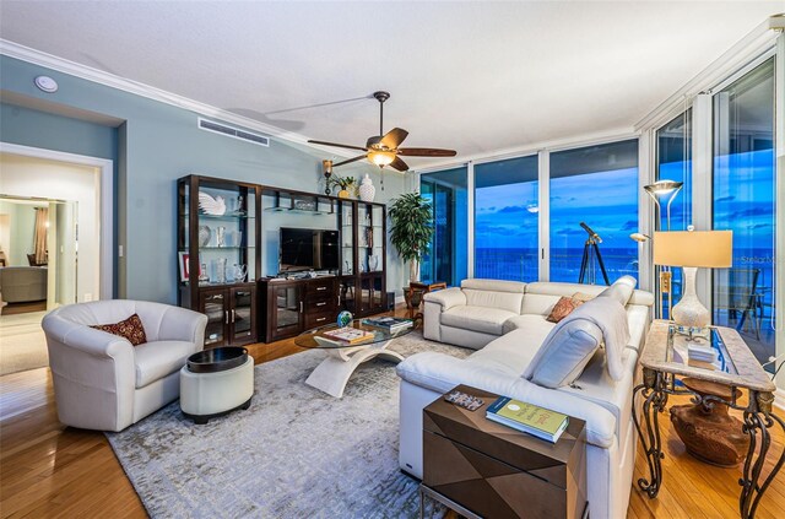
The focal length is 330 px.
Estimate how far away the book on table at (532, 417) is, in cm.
118.2
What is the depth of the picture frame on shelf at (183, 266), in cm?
366.8
